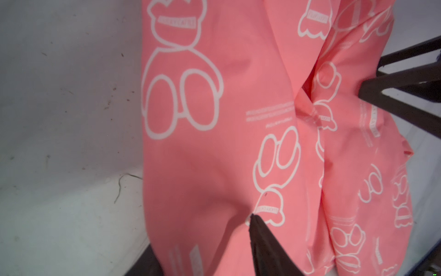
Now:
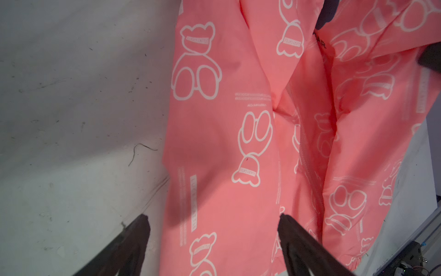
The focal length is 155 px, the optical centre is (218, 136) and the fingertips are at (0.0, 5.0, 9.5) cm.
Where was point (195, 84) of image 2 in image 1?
[180, 107]
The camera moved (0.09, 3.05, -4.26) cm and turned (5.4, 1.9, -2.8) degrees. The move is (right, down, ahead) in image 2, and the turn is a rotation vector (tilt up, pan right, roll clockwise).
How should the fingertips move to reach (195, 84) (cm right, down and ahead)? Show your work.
Same point in image 1: (180, 107)
Lens distortion: small
Corrected for the turn = (180, 107) rotated by (-5.4, -1.9, 2.8) degrees = (176, 120)
Parallax in y = 120 - 84 = 36 px
Pixels from centre = 120 - 136 = -16 px
Depth = (focal length × move down - pixels from centre × move ahead) / parallax = (155 × 3.05 - (-16) × (-4.26)) / 36 = (472.75 - 68.16) / 36 = 404.59 / 36 = 11.2 cm
Right of the camera ≈ -1.7 cm
Down from the camera ≈ -3.5 cm
Offset = (right, down, depth) - fingertips = (-1.7, -3.5, 11.2) - (0.0, 5.0, 9.5) = (-1.7, -8.5, 1.7) cm
Between the fingers? no
